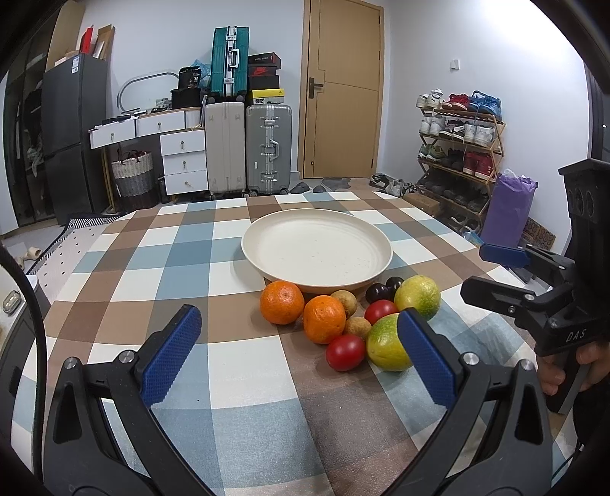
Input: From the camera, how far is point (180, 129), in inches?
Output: 60.1 in.
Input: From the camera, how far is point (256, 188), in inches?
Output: 75.9 in.
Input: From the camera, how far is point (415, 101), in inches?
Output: 80.2 in.
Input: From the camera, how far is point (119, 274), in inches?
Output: 9.8 in.
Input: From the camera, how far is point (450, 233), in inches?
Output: 16.0 in.
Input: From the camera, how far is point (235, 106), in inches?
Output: 61.6 in.
